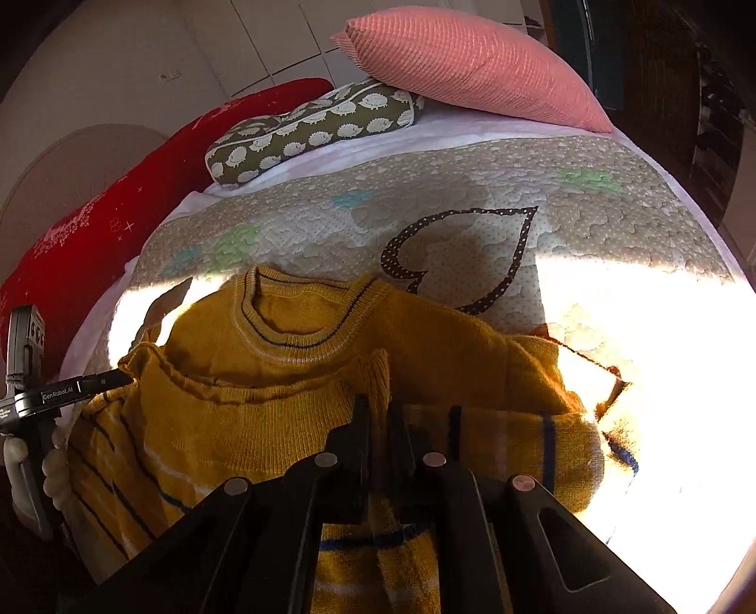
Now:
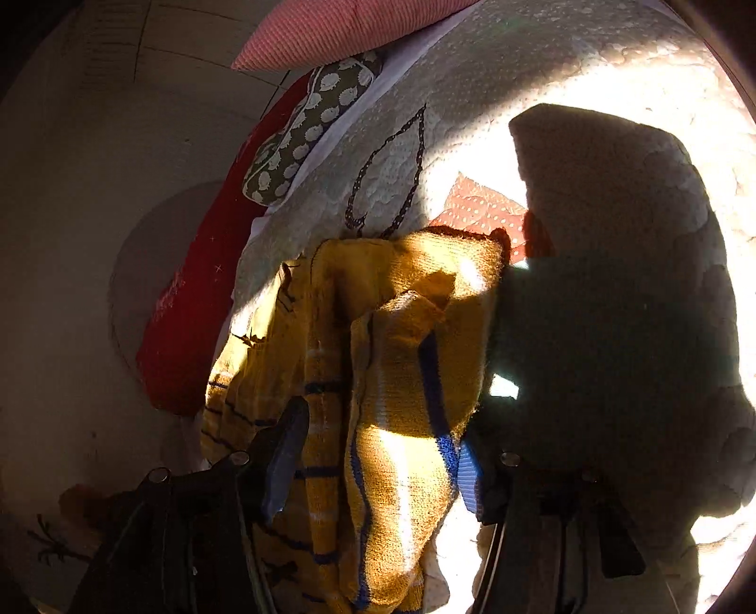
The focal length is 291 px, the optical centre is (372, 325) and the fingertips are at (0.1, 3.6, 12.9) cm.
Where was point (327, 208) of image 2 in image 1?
[344, 233]
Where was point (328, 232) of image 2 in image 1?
[341, 261]
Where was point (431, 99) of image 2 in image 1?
[545, 207]
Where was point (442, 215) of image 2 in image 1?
[550, 326]
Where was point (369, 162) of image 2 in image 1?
[439, 217]
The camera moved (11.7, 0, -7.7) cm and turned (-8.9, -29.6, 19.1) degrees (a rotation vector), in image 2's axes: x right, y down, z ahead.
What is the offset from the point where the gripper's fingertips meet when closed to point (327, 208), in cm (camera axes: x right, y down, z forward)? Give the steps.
Match in image 1: (344, 233)
Lens distortion: small
Corrected for the turn = (344, 233) rotated by (8.9, 29.6, -19.1) degrees = (460, 162)
Disparity in x = 460 - 327 = 133 px
Pixels from centre = 460 - 372 = 88 px
Depth = (focal length * move right - pixels from centre * move ahead) / disparity = (291 * 11.7 - 88 * (-7.7)) / 133 = (3404.7 - (-677.6)) / 133 = 4082.3 / 133 = 30.7 cm
Right of the camera: about -5.1 cm
Down from the camera: about -13.2 cm
From the fingertips = (right, down, depth) - fingertips = (-5.1, -13.2, 30.7) - (0.1, 3.6, 12.9) = (-5.2, -16.8, 17.8) cm
If I closed now, would that point be between the fingertips? no
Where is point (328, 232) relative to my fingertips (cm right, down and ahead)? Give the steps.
Match in image 1: (341, 261)
Lens distortion: small
Corrected for the turn = (341, 261) rotated by (8.9, 29.6, -19.1) degrees = (467, 194)
Disparity in x = 467 - 328 = 139 px
Pixels from centre = 467 - 372 = 95 px
Depth = (focal length * move right - pixels from centre * move ahead) / disparity = (291 * 11.7 - 95 * (-7.7)) / 139 = (3404.7 - (-731.5)) / 139 = 4136.2 / 139 = 29.8 cm
Right of the camera: about -4.7 cm
Down from the camera: about -9.9 cm
From the fingertips = (right, down, depth) - fingertips = (-4.7, -9.9, 29.8) - (0.1, 3.6, 12.9) = (-4.8, -13.5, 16.9) cm
If I closed now, would that point be between the fingertips? no
